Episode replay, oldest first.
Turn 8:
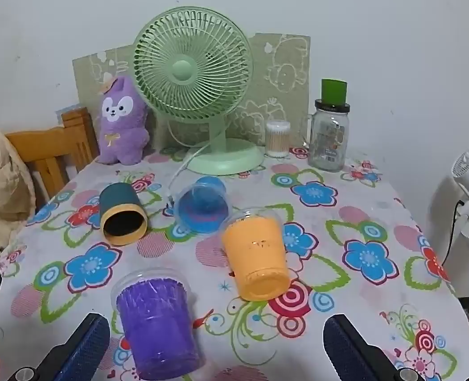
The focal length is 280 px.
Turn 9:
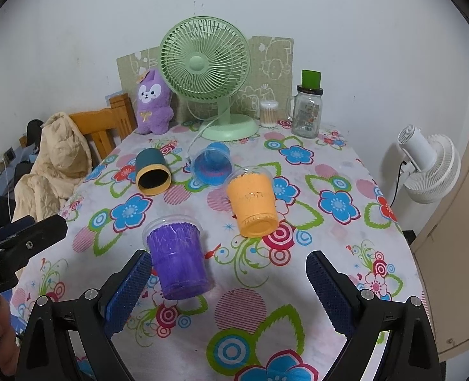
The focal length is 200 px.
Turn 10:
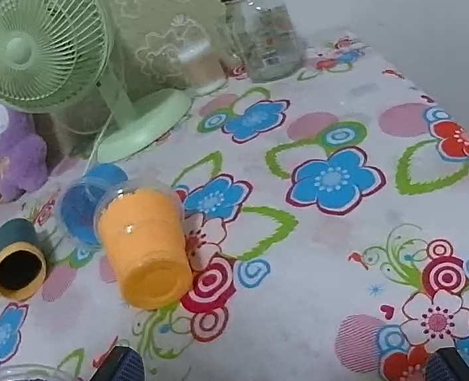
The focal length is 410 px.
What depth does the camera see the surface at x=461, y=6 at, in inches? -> 24.1 inches
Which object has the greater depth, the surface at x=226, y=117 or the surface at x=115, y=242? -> The surface at x=226, y=117
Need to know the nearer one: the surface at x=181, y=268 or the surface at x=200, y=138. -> The surface at x=181, y=268
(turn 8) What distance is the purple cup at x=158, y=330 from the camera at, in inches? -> 7.2 inches
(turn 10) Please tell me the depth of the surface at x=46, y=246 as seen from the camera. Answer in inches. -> 18.3 inches
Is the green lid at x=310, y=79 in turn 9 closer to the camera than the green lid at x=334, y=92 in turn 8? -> Yes
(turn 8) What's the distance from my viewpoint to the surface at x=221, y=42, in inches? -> 15.5 inches
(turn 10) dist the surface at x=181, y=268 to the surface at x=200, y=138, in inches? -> 9.7 inches
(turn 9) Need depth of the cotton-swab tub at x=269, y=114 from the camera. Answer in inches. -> 21.4 inches
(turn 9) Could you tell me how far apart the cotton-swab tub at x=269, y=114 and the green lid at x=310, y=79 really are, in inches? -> 6.6 inches
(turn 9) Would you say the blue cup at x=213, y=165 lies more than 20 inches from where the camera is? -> No
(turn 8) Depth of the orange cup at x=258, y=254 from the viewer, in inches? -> 10.2 inches
